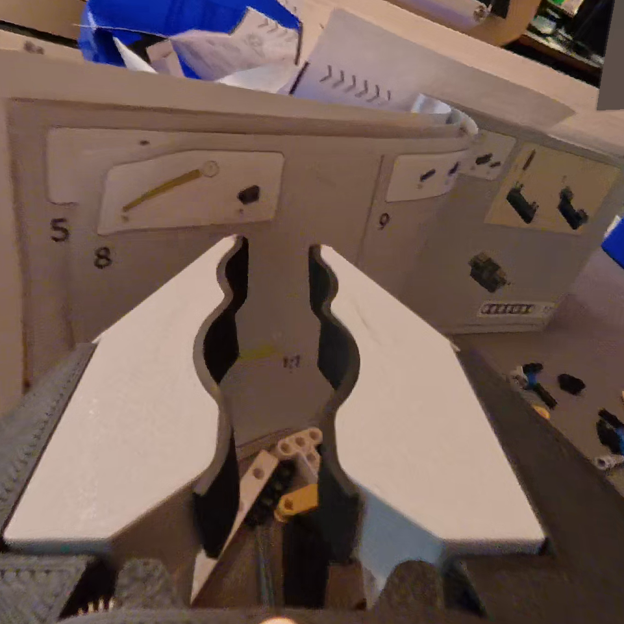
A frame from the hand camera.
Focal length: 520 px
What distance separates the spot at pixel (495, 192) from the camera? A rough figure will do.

0.27 metres

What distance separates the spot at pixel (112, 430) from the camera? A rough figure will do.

0.08 metres

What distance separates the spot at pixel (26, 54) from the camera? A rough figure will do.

0.11 metres

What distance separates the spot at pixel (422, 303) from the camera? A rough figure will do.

0.30 metres

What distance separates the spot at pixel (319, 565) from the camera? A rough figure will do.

0.19 metres

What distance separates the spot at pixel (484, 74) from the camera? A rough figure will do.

0.23 metres

